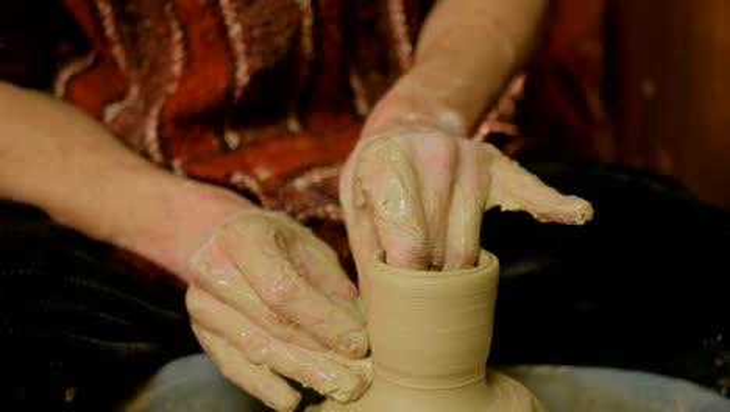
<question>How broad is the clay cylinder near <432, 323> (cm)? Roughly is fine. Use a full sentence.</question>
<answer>To grasp the clay cylinder near <432, 323>, the gripper must open about 8 centimeters.</answer>
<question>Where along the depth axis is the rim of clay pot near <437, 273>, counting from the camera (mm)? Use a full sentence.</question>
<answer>The depth of the rim of clay pot near <437, 273> is 879 millimeters.</answer>
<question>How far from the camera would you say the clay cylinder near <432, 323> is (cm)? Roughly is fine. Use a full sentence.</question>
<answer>The camera sees the clay cylinder near <432, 323> at a depth of 89 centimeters.</answer>
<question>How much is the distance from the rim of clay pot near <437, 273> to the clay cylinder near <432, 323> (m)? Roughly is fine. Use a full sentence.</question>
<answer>Measured in 3D, the distance from the rim of clay pot near <437, 273> to the clay cylinder near <432, 323> is 0.03 meters.</answer>
